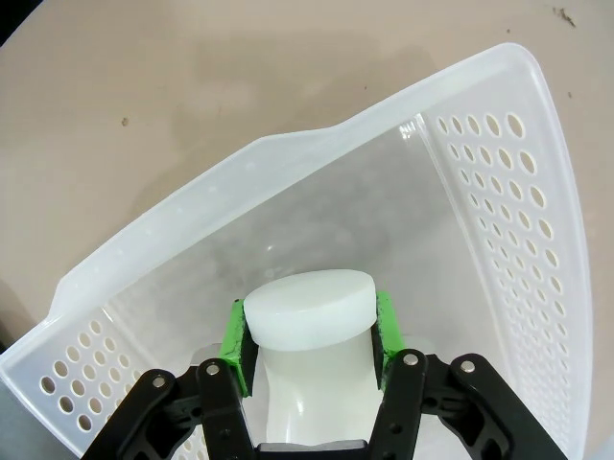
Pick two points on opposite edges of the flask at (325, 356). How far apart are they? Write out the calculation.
Real size ≈ 4.3 cm
Edges: (263, 363), (372, 352)
Size in pixels = √((372 − 263)² + (363 − 352)²) = 110 px
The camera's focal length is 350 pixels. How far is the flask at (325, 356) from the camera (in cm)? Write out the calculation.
Depth = focal length × real size ÷ size in pixels = 350 × 4.3 ÷ 110 = 13.7 cm
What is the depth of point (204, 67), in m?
0.130
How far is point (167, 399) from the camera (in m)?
0.089
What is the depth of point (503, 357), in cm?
18.9
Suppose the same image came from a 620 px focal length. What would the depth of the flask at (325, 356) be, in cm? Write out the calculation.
Depth = focal length × real size ÷ size in pixels = 620 × 4.3 ÷ 110 = 24.2 cm
